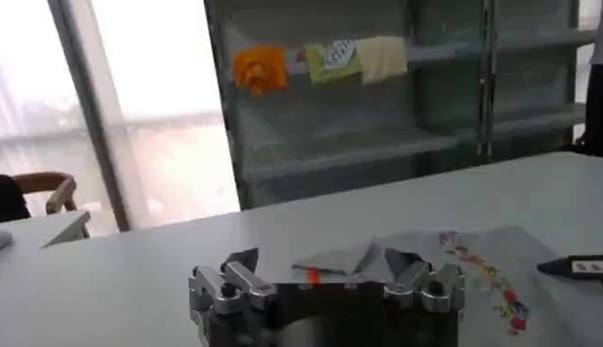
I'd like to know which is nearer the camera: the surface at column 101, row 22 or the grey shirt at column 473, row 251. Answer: The grey shirt at column 473, row 251, I think.
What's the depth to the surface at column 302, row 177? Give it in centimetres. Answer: 158.2 centimetres, roughly.
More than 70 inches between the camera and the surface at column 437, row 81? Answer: no
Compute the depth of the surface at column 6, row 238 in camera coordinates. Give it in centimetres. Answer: It's 62.4 centimetres away.
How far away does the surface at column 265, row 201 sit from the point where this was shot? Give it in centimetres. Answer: Depth: 157.4 centimetres.
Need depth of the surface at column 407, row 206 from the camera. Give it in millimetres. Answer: The depth is 572 millimetres.
